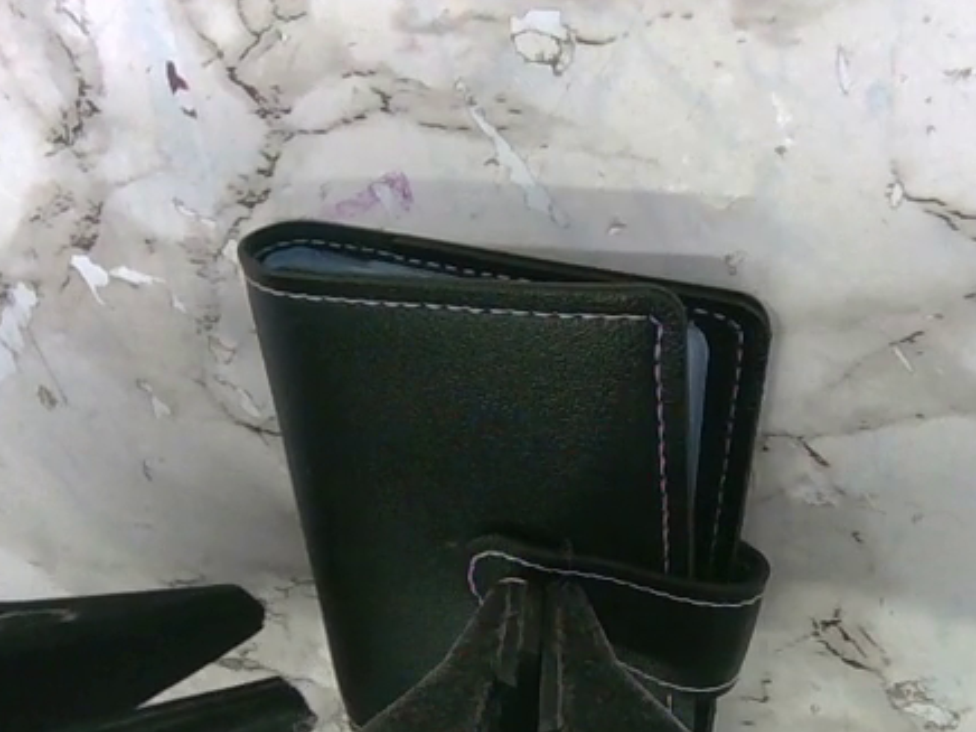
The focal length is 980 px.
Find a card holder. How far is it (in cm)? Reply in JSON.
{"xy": [518, 395], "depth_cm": 13.8}
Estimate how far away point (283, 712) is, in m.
0.164
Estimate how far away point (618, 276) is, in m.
0.136
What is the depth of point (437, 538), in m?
0.157
